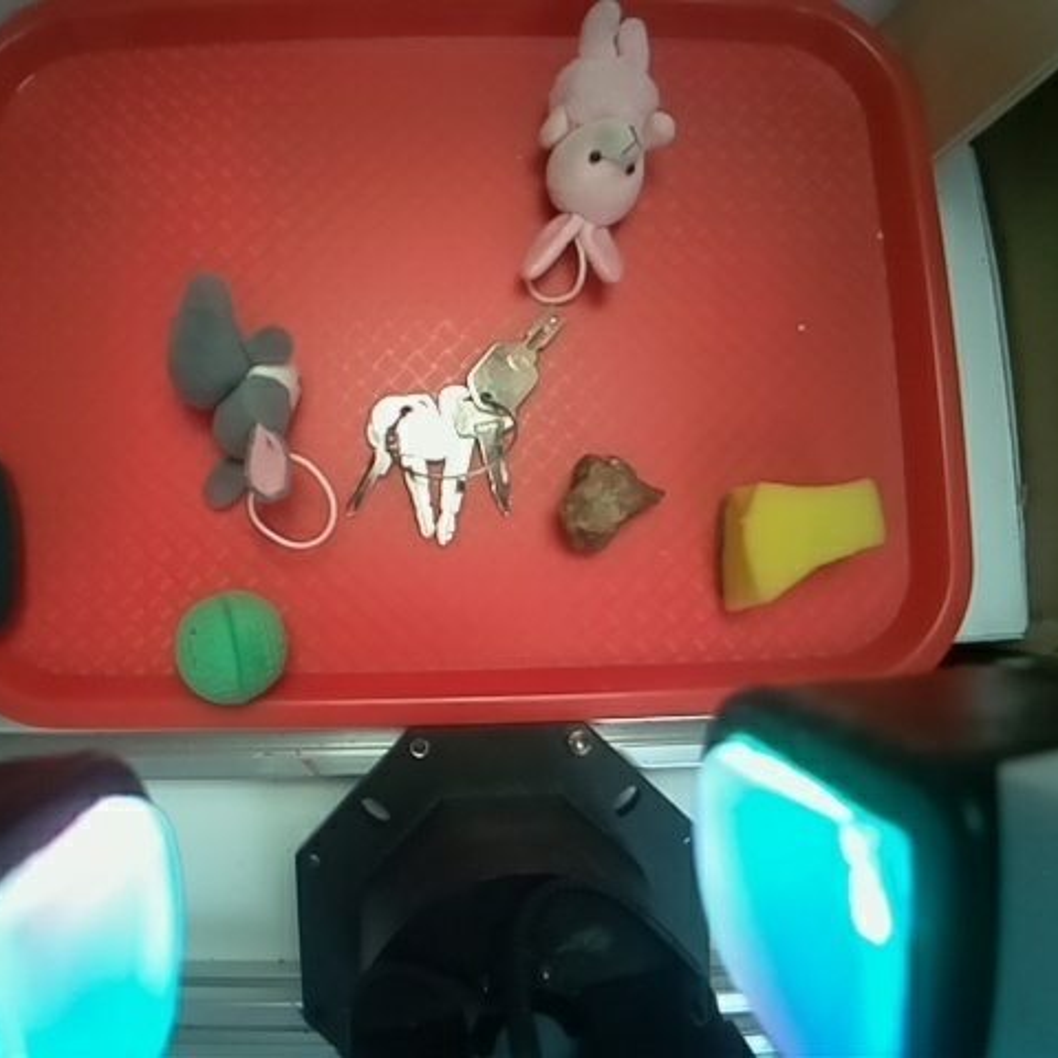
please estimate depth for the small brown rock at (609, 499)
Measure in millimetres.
258 millimetres

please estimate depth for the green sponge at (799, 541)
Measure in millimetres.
258 millimetres

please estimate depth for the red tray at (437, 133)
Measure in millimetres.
298 millimetres

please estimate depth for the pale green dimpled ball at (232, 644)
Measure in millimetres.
257 millimetres

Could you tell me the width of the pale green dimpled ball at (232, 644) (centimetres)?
3.9 centimetres

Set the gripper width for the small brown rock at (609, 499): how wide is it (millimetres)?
32 millimetres

